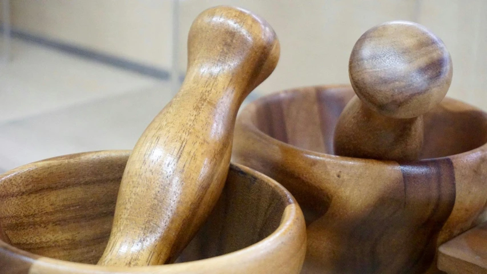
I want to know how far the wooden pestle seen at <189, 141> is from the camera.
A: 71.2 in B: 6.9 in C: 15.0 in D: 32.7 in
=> C
